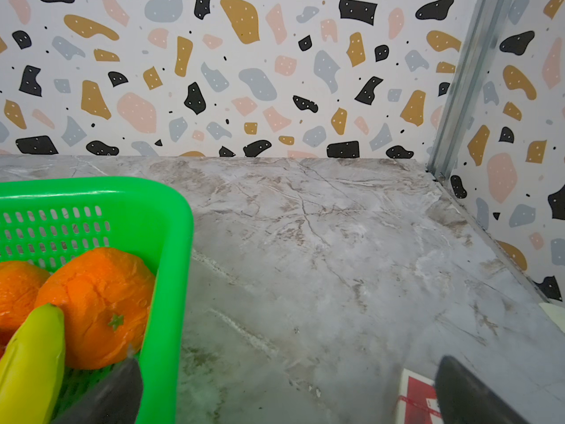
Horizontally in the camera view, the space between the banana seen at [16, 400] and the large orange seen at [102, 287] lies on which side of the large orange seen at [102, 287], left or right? left
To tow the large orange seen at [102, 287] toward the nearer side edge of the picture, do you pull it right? no
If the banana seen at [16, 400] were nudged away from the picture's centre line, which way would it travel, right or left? left
